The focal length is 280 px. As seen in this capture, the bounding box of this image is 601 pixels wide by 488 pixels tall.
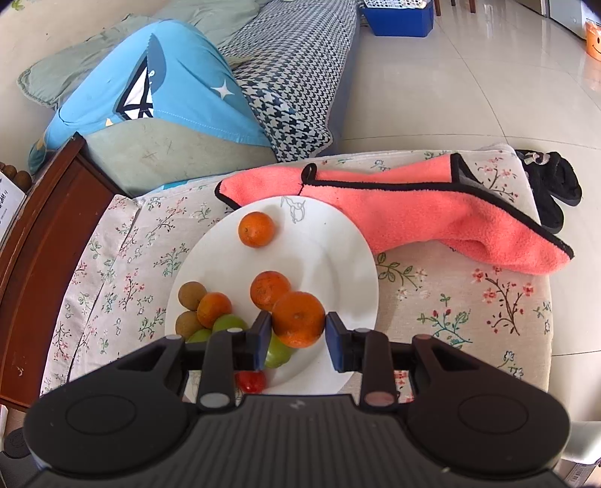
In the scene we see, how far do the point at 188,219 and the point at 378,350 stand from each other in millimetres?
331

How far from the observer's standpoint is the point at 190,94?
26.9 cm

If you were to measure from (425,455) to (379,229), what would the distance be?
17.2cm

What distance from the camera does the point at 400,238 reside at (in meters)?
0.191

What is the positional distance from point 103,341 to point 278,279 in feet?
0.905

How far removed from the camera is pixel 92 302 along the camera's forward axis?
349 mm

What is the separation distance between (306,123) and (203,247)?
280 millimetres

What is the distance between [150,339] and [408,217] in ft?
0.911

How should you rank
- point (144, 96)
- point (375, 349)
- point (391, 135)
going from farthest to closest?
point (391, 135) → point (144, 96) → point (375, 349)

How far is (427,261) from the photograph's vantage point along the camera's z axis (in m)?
0.203

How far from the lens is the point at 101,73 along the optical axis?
24.4 centimetres

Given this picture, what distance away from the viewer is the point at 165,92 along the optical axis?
10.42 inches

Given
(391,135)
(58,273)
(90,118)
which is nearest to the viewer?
(90,118)

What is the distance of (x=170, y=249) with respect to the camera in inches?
13.14

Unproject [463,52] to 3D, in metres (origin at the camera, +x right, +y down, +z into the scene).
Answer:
(0.780, -0.937, 0.875)

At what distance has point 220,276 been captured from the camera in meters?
0.262

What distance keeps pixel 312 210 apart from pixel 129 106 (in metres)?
0.285

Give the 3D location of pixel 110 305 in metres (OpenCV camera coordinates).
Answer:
(-0.263, 0.074, 0.327)

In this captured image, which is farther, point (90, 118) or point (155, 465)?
point (90, 118)

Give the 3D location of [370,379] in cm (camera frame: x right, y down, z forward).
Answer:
(2.0, 3.3, 6.6)

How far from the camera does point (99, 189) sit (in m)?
0.413

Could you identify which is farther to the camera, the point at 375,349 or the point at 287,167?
the point at 287,167

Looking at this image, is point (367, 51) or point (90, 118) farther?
point (367, 51)
